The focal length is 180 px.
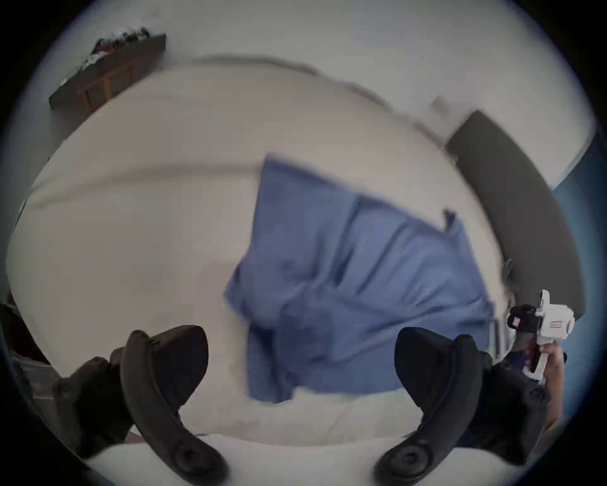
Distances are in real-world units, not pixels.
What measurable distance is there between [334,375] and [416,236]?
313mm

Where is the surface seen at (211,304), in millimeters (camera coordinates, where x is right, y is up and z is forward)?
(-106, -70, 180)

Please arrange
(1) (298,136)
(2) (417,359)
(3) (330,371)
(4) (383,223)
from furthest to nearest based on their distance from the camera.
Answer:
(1) (298,136) → (4) (383,223) → (3) (330,371) → (2) (417,359)

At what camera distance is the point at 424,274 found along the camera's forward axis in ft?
0.971

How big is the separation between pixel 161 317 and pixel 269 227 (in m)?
0.183

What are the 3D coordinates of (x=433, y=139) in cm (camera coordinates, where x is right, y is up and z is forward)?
(105.6, 84.8, 105.1)

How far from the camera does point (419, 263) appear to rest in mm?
304

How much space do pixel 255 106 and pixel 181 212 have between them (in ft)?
1.425

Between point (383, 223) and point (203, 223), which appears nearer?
point (203, 223)

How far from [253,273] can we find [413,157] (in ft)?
2.687

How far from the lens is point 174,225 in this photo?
20.4 cm

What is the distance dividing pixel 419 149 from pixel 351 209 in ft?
2.831

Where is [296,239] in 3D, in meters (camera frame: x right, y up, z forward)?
(-0.010, 0.006, 0.246)

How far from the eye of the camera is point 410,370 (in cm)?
6.5

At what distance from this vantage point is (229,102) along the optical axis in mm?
410

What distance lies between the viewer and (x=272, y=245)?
234 mm

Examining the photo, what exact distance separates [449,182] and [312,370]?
41.00 inches

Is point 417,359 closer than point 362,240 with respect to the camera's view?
Yes

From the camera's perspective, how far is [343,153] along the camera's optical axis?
1.382 ft

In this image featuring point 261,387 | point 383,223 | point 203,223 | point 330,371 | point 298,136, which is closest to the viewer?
point 261,387

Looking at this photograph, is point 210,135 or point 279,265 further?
point 210,135

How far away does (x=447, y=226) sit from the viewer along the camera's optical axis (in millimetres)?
457

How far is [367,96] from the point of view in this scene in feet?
2.930
